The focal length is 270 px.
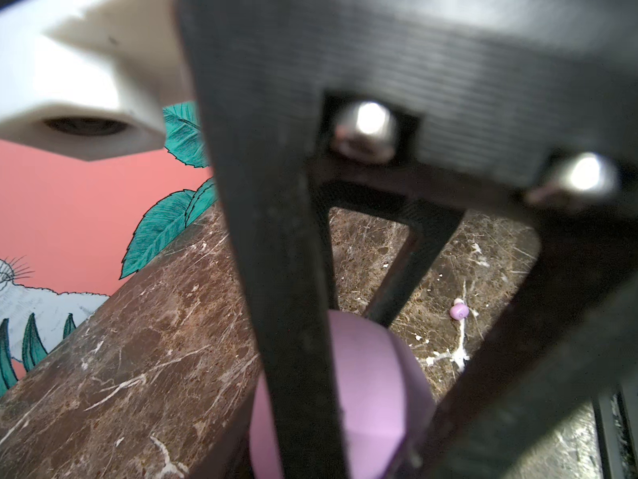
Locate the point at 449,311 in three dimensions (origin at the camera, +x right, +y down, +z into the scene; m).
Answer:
(0.164, 0.083, 0.331)

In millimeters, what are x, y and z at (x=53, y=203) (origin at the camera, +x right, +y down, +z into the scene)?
(-452, -59, 482)

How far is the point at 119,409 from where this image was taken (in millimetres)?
367

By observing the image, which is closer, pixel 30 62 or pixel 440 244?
pixel 30 62

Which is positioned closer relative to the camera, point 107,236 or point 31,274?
point 31,274

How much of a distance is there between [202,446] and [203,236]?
0.384 meters

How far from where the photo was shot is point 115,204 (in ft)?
1.823

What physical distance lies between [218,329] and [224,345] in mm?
31

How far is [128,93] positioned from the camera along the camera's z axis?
6.8 centimetres

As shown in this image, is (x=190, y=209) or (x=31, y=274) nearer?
(x=31, y=274)

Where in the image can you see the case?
[377,394]

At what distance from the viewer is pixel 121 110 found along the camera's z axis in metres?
0.066

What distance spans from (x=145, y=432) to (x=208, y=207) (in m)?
0.495

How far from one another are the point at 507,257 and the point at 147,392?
0.514 metres

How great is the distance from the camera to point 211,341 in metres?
0.400

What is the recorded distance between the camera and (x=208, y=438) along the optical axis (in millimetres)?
312

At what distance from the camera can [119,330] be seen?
1.532 feet

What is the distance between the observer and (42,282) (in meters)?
0.486
